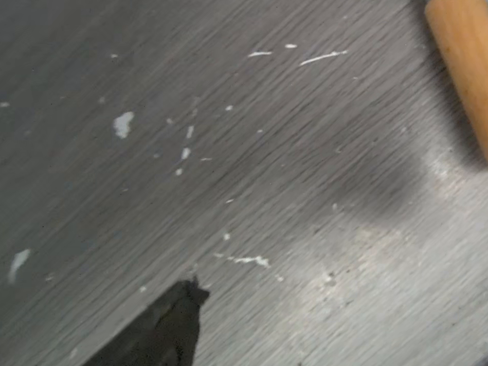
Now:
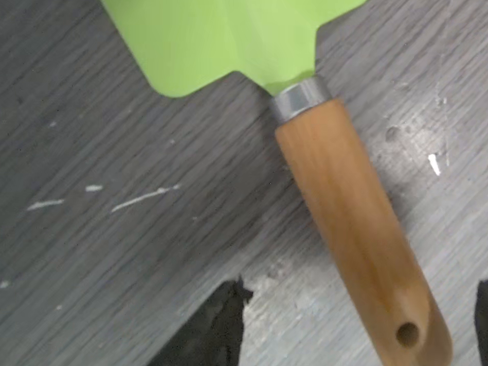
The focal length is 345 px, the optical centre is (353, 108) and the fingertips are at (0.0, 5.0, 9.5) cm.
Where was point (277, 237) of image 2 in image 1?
[412, 103]
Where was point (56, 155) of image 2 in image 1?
[271, 19]
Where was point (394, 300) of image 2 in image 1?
out of view
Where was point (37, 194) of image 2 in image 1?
[256, 45]
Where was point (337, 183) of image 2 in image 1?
[476, 34]
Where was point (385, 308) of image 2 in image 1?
out of view
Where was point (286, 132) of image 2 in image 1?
[437, 0]
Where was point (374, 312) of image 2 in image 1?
out of view
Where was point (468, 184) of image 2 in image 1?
out of view
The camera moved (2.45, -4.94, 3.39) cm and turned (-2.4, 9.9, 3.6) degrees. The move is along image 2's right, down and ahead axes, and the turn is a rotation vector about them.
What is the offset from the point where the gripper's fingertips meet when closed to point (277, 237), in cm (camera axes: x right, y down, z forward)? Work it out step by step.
In image 1: (412, 103)
Lens distortion: small
With the camera's turn undone = (412, 103) rotated by (2.4, -9.9, -3.6) degrees = (351, 87)
Disparity in y = 87 - 237 = -150 px
Pixels from centre = 87 - 108 = -21 px
Depth = (focal length * move down - pixels from centre * move ahead) / disparity = (345 * (-4.94) - (-21) * 3.39) / (-150) = (-1704.3 - (-71.19)) / (-150) = -1633.11 / (-150) = 10.9 cm
Right of the camera: about -2.4 cm
Down from the camera: about 3.8 cm
From the fingertips = (right, down, depth) - fingertips = (-2.4, 3.8, 10.9) - (0.0, 5.0, 9.5) = (-2.4, -1.2, 1.4) cm
Between the fingers? no
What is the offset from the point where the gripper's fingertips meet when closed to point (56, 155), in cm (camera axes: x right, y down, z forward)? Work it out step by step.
In image 1: (271, 19)
Lens distortion: small
With the camera's turn undone = (271, 19) rotated by (2.4, -9.9, -3.6) degrees = (197, 5)
Disparity in y = 5 - 155 = -150 px
Pixels from centre = 5 - 108 = -103 px
Depth = (focal length * move down - pixels from centre * move ahead) / disparity = (345 * (-4.94) - (-103) * 3.39) / (-150) = (-1704.3 - (-349.17)) / (-150) = -1355.13 / (-150) = 9.0 cm
Right of the camera = (x - centre x) * depth / focal length = (56 - 353) * 9.0 / 345 = -7.7 cm
Down from the camera = (y - centre y) * depth / focal length = (155 - 108) * 9.0 / 345 = 1.2 cm
From the fingertips = (right, down, depth) - fingertips = (-7.7, 1.2, 9.0) - (0.0, 5.0, 9.5) = (-7.7, -3.8, -0.5) cm
Between the fingers? no
